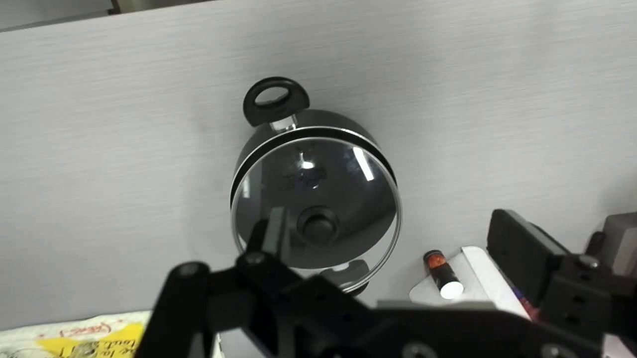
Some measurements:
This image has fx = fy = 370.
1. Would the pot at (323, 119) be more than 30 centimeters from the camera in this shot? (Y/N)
Y.
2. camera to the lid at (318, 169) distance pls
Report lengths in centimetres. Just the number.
49.3
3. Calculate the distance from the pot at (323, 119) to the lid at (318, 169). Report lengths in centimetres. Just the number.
6.8
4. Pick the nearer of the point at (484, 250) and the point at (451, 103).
point at (451, 103)
